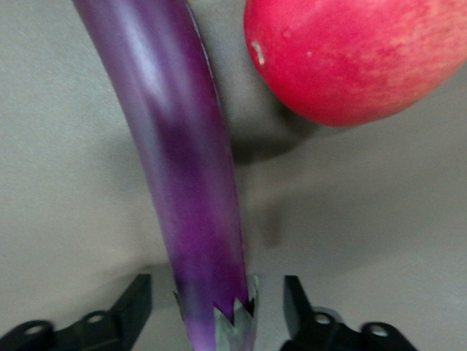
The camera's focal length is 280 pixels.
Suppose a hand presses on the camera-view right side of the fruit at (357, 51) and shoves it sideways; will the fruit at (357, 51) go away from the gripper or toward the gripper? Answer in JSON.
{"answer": "toward the gripper"}
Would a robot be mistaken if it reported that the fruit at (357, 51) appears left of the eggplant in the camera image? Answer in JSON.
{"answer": "yes"}
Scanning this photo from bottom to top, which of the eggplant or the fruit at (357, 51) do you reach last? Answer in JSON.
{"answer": "the fruit"}
